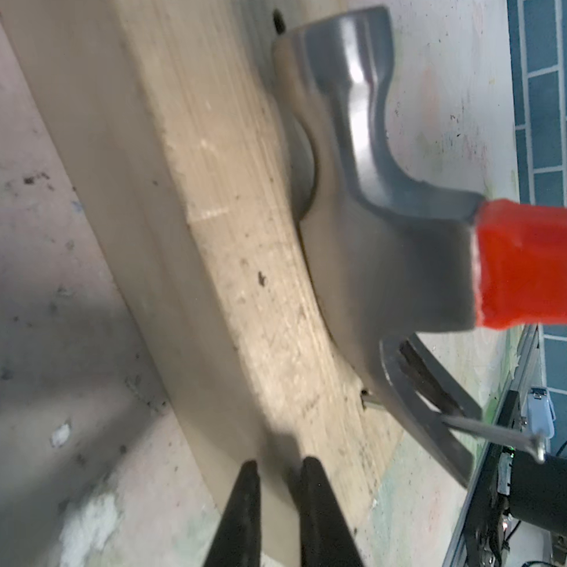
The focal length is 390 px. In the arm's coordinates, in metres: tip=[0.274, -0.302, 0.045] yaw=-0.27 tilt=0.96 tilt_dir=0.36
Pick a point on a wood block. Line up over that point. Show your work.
Wood block: pixel (217, 160)
Going straight down, the gripper lands at: (218, 437)
Offset right in the picture: about -0.024 m
Offset up in the picture: about 0.065 m
Picture right, in the arm's axes = (cos(yaw), sin(yaw)) = (cos(-0.27), sin(-0.27)) = (0.964, -0.267)
Picture up, in the arm's axes = (-sin(yaw), cos(yaw)) = (0.267, 0.964)
Move = offset right * picture right + offset up * picture up = -0.024 * (0.964, -0.267) + 0.065 * (0.267, 0.964) = (-0.006, 0.069) m
Target = tip + move = (0.274, -0.302) + (-0.006, 0.069) = (0.268, -0.233) m
Distance to move = sqrt((-0.006)^2 + 0.069^2) = 0.069 m
Lined up before moving (within 0.02 m)? 0.069 >= 0.02, so no
